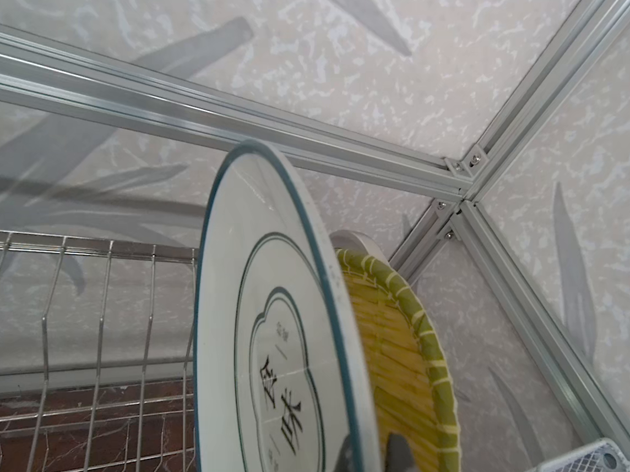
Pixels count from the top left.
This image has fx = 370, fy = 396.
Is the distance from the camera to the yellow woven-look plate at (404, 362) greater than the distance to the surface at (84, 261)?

No.

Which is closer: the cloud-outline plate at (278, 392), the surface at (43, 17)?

The cloud-outline plate at (278, 392).

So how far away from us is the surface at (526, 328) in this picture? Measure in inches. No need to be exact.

Roughly 13 in.

